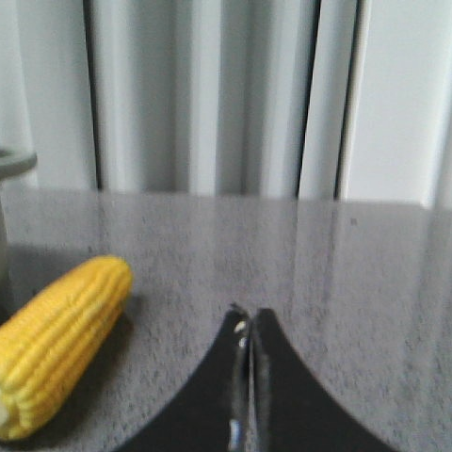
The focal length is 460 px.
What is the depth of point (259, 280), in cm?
41.6
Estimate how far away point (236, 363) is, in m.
0.087
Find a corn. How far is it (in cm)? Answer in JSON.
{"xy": [22, 372], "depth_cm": 21.3}
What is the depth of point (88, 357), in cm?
25.9
